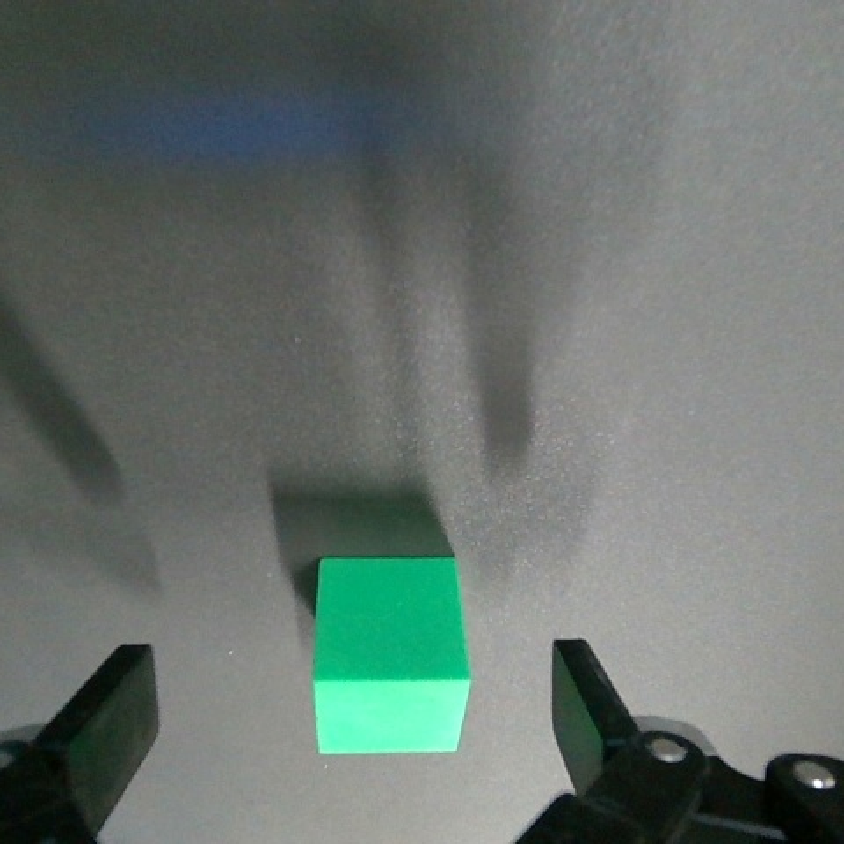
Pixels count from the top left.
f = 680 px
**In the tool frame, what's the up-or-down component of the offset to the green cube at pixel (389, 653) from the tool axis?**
Up by 0.5 inches.

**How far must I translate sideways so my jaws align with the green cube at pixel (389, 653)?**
Right by 0.3 inches.

